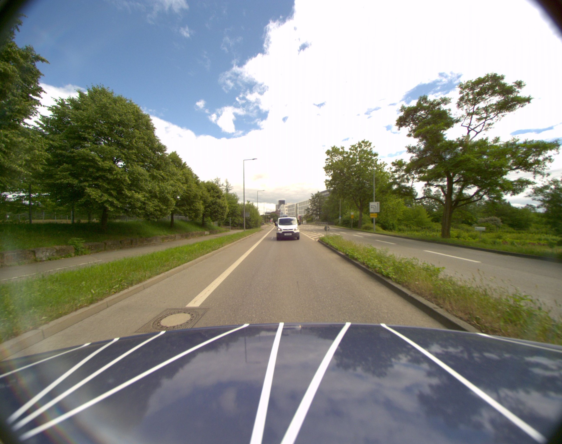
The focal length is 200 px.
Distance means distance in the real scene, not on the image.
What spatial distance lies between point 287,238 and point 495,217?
81430 mm

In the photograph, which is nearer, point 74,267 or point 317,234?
point 74,267

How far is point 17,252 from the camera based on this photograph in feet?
30.6

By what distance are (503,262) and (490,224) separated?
261ft

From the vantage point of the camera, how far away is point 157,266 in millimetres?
7206

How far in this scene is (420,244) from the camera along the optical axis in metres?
13.6

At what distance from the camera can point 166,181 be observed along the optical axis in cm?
1684

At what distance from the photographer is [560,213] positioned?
801cm

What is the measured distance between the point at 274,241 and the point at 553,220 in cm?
1503

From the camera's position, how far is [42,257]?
32.2ft

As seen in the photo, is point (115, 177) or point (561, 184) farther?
point (115, 177)

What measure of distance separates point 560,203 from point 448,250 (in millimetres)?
4342

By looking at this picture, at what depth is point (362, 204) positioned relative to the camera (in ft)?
115

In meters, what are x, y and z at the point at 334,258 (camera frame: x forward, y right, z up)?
(8.25, 2.17, -1.44)

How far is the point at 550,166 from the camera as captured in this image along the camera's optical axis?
564 inches

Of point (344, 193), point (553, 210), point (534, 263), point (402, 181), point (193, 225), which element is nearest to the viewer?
point (534, 263)

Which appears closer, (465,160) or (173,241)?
(465,160)

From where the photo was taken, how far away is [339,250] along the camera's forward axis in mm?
9090

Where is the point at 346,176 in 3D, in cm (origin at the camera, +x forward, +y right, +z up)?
(3023, 989, 731)

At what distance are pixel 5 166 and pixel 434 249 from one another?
18593 millimetres

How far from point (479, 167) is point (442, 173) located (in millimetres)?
1869

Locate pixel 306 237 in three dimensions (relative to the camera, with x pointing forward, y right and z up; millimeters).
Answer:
(18901, 2372, -1290)

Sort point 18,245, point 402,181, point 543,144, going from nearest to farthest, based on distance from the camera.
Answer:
1. point 18,245
2. point 543,144
3. point 402,181
